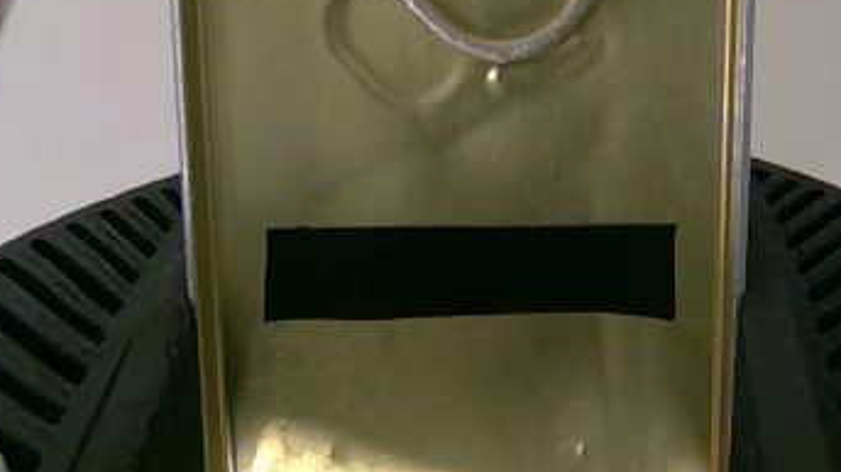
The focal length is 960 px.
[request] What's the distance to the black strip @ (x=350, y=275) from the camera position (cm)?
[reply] 9 cm
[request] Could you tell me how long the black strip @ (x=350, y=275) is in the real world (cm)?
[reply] 4 cm
